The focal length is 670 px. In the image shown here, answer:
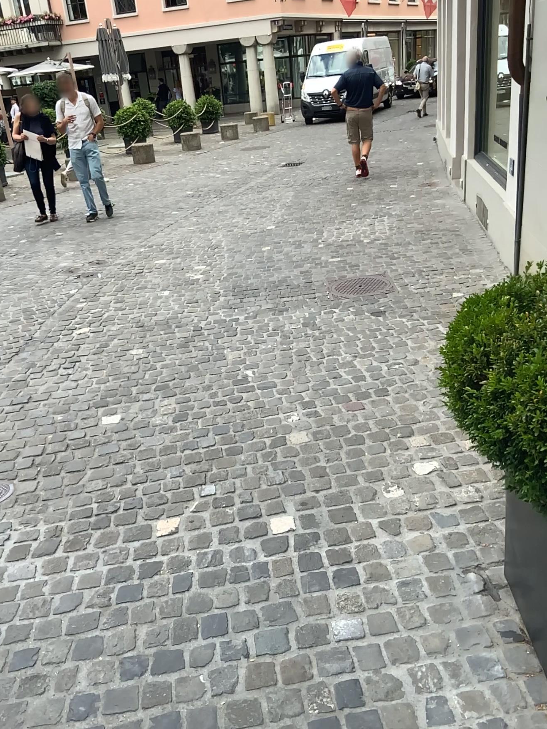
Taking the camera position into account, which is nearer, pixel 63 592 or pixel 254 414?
pixel 63 592

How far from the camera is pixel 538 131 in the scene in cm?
408

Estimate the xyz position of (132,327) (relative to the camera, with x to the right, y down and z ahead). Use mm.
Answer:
(-1033, -271, 4906)

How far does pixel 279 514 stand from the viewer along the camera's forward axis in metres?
2.61

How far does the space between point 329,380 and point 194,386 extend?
77 centimetres

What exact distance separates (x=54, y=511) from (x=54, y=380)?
149cm

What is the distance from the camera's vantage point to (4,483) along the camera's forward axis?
309 centimetres

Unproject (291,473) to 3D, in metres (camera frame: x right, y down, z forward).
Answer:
(0.08, 0.47, 2.86)

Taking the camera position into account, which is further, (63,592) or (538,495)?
(63,592)

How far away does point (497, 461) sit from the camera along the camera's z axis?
1452 millimetres

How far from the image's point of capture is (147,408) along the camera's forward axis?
3631 mm

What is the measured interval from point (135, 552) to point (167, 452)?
2.40 feet

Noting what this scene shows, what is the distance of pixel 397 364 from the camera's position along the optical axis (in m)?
3.78

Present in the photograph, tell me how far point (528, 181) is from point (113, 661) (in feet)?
12.3

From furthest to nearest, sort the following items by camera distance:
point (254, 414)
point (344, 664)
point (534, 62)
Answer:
point (534, 62) > point (254, 414) > point (344, 664)

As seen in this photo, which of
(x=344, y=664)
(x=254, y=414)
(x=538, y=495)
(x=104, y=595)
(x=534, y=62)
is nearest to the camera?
(x=538, y=495)

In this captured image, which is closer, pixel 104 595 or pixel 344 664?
pixel 344 664

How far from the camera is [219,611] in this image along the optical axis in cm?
216

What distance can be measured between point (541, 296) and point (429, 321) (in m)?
2.75

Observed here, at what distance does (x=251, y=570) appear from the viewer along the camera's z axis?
2.32 metres

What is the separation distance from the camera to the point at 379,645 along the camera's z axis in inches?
76.9

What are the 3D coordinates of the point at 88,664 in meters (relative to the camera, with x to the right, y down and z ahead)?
(-0.56, 0.91, 2.02)

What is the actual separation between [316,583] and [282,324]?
2.57 metres
